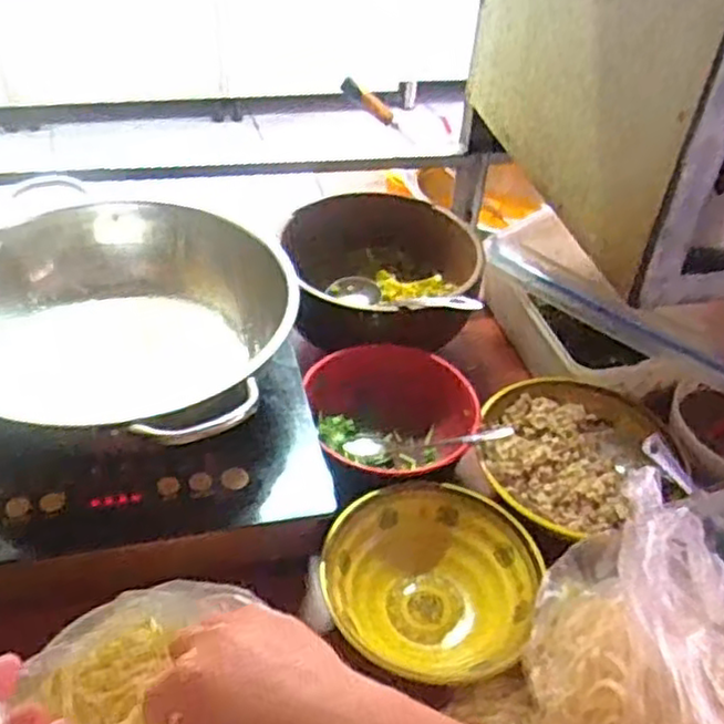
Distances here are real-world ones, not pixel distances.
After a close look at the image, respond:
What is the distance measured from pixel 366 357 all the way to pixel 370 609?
0.252m

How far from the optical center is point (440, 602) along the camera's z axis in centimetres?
63.2

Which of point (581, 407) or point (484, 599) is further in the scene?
point (581, 407)

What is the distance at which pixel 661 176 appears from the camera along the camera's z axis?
0.522 meters

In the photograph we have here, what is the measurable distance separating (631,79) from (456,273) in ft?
1.218

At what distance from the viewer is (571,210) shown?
2.100ft

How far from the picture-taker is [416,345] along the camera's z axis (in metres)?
0.786

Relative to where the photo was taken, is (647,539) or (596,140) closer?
(647,539)

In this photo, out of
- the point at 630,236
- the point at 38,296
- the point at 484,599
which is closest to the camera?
the point at 630,236

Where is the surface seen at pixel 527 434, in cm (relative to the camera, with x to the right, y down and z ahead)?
(15.3, 6.7, 71.3)

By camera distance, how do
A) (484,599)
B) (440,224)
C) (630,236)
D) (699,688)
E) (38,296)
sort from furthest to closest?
(440,224) > (38,296) > (484,599) > (630,236) > (699,688)

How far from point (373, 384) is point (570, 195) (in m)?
0.262

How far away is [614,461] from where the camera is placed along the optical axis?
0.701m

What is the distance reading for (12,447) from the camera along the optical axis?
70.8cm

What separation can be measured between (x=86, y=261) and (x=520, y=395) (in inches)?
16.15

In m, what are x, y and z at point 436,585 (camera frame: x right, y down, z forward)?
(0.062, 0.186, 0.642)

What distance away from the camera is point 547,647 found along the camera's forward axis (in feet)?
1.765

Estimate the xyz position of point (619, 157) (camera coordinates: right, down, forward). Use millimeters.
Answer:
(189, -150, 567)

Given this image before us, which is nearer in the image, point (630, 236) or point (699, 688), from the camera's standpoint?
point (699, 688)

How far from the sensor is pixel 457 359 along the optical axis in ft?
2.845

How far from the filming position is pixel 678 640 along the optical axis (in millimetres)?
442

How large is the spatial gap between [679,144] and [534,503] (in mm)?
305

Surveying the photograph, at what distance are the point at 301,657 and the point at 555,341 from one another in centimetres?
50.1
